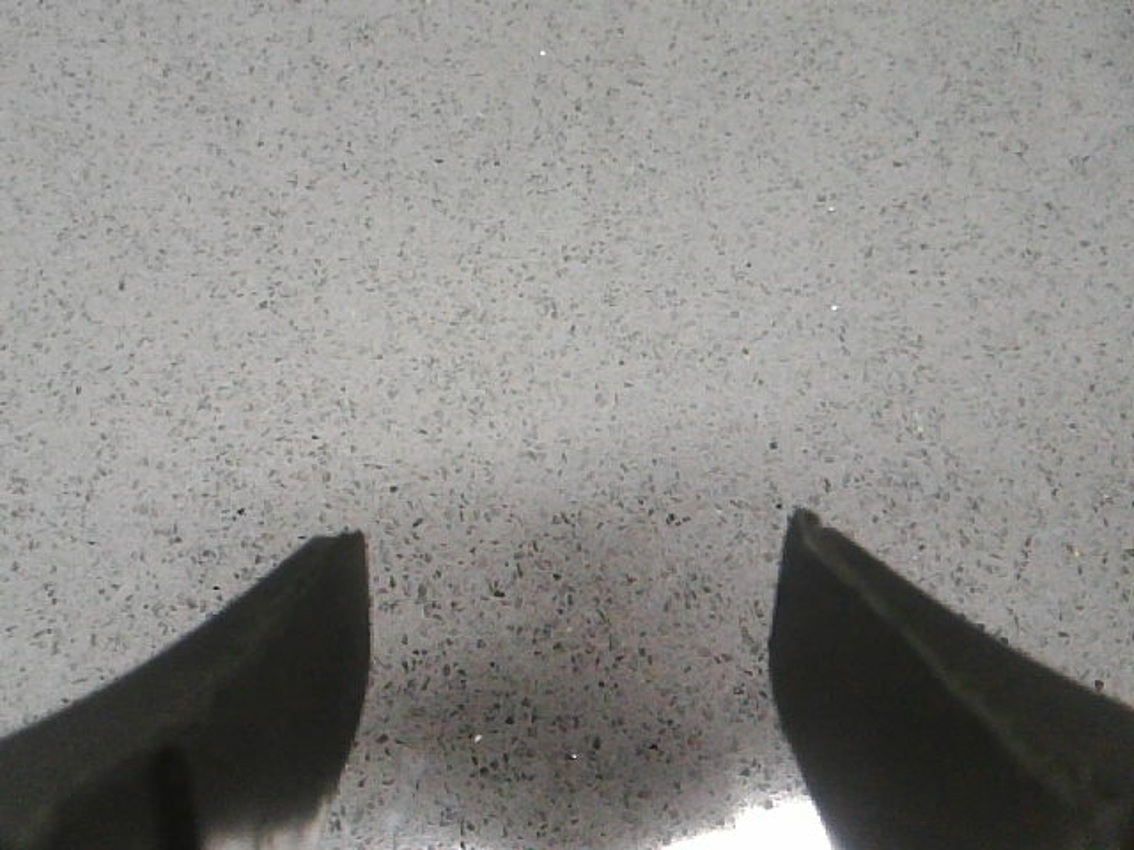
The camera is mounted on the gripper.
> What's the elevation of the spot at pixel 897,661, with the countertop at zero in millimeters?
176 millimeters.
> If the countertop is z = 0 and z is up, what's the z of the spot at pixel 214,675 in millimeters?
183 millimeters.
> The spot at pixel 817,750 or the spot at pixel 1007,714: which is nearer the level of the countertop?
The spot at pixel 817,750.
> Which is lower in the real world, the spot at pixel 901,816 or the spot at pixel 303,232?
The spot at pixel 303,232.
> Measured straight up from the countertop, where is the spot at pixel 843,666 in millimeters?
165 millimeters.
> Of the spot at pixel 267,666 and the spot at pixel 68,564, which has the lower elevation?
The spot at pixel 68,564.
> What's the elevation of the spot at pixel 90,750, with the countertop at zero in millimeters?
193 millimeters.
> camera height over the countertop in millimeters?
264 millimeters.
